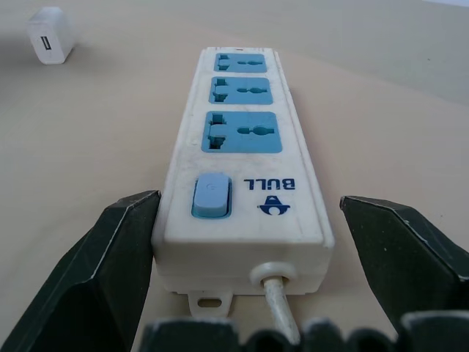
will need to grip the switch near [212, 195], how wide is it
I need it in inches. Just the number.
0.5
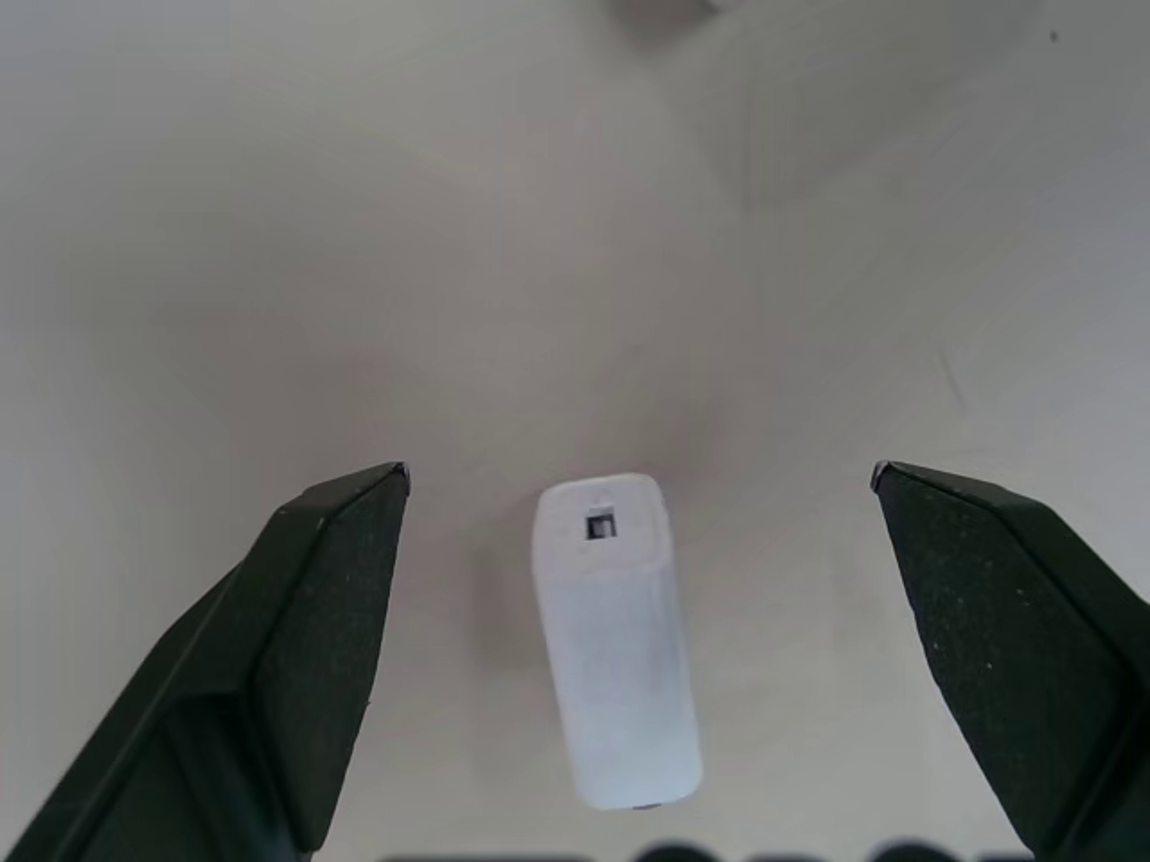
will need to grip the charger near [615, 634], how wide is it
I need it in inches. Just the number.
0.9
